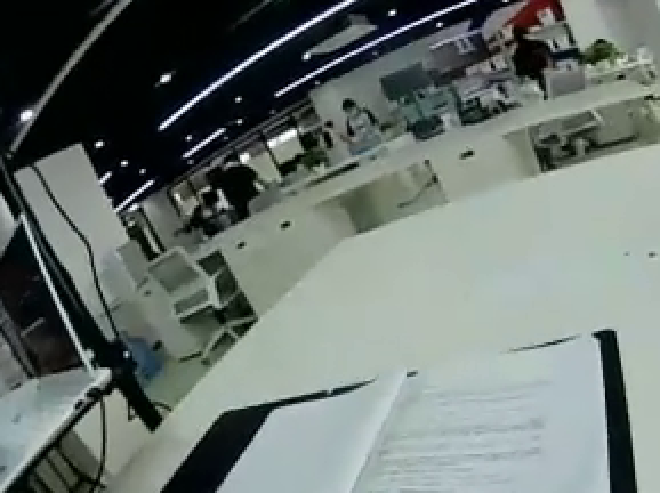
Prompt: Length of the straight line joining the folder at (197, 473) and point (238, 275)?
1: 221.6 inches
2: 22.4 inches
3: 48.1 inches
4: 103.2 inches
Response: 4

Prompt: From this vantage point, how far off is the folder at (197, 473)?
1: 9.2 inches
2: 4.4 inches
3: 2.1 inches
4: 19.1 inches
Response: 4

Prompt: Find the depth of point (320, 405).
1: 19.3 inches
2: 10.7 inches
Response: 1

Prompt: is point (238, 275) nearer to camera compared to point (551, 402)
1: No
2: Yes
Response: 1

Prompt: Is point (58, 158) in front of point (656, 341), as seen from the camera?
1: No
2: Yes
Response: 1

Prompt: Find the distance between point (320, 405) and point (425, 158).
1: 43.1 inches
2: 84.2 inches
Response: 2

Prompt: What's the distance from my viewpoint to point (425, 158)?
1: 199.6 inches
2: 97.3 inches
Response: 2

